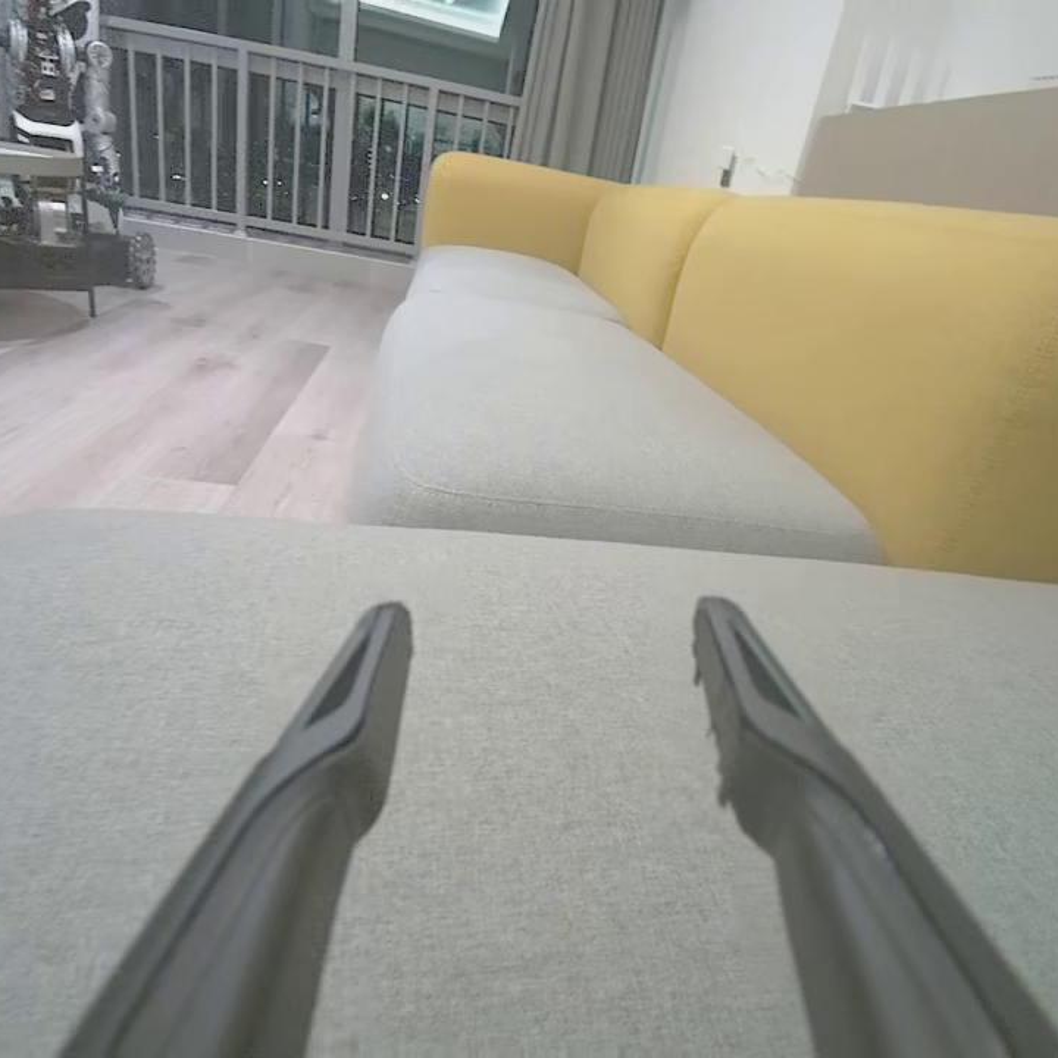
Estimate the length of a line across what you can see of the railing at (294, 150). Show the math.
Real size ~ 77.1 cm
Endpoints: (280, 231), (313, 54)
Apparent size = sqrt((313 - 280)**2 + (231 - 54)**2) = 180 px
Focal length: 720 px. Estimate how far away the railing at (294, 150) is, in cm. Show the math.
Distance = focal length * real size / apparent size = 720 * 77.1 / 180 = 308.4 cm
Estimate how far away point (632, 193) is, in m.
2.122
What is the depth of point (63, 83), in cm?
213.3
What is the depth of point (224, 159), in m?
3.234
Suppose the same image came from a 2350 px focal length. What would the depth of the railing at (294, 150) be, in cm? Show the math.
Distance = focal length * real size / apparent size = 2350 * 77.1 / 180 = 1006.6 cm
